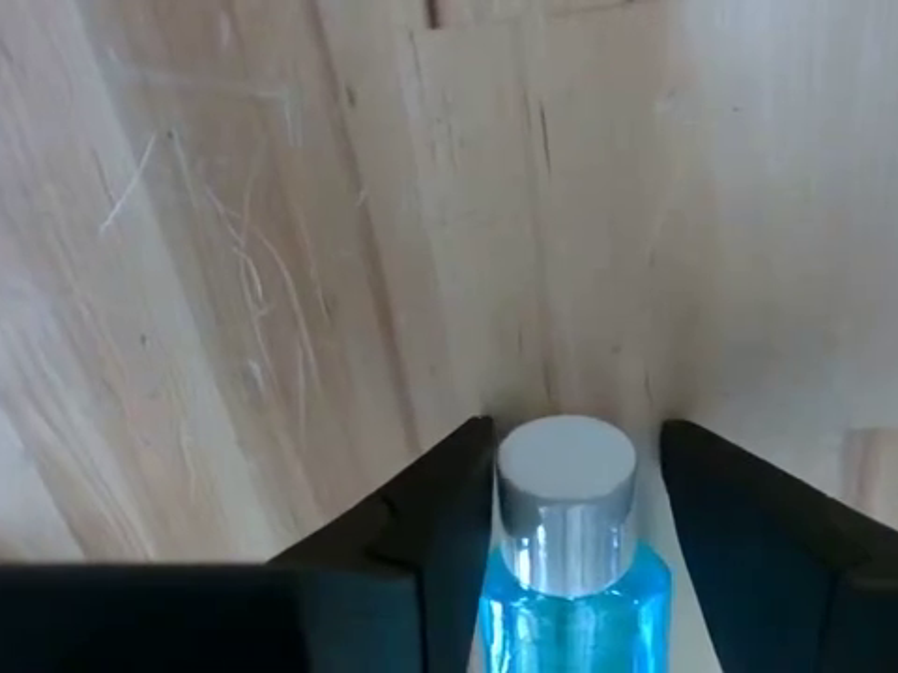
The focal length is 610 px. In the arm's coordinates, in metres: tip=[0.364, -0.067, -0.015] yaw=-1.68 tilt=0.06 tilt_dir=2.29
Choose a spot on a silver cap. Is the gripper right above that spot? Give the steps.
Silver cap: at (565, 485)
Going straight down, the gripper lands at: (582, 443)
Offset right in the image ≈ -0.004 m
Offset up in the image ≈ 0.007 m, ignoring height (the point only appears below the landing spot because of the viewpoint)
Image right, in the arm's axes = (cos(yaw), sin(yaw)) = (cos(-1.68), sin(-1.68)) = (-0.109, -0.994)
Image up, in the arm's axes = (-sin(yaw), cos(yaw)) = (0.994, -0.109)
Move = offset right * image right + offset up * image up = -0.004 * (-0.109, -0.994) + 0.007 * (0.994, -0.109) = (0.007, 0.003) m
New position = tip + move = (0.364, -0.067) + (0.007, 0.003) = (0.371, -0.064) m
Distance to move = sqrt(0.007^2 + 0.003^2) = 0.008 m
Lined up (within 0.02 m)? 0.008 < 0.02, so yes
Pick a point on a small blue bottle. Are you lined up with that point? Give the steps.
Small blue bottle: at (571, 589)
Going straight down, the gripper lands at: (582, 443)
Offset right in the image ≈ -0.003 m
Offset up in the image ≈ -0.010 m
Image right, in the arm's axes = (cos(yaw), sin(yaw)) = (cos(-1.68), sin(-1.68)) = (-0.109, -0.994)
Image up, in the arm's axes = (-sin(yaw), cos(yaw)) = (0.994, -0.109)
Move = offset right * image right + offset up * image up = -0.003 * (-0.109, -0.994) + (-0.010) * (0.994, -0.109) = (-0.010, 0.004) m
New position = tip + move = (0.364, -0.067) + (-0.010, 0.004) = (0.354, -0.063) m
Distance to move = sqrt((-0.010)^2 + 0.004^2) = 0.011 m
Lined up (within 0.02 m)? 0.011 < 0.02, so yes
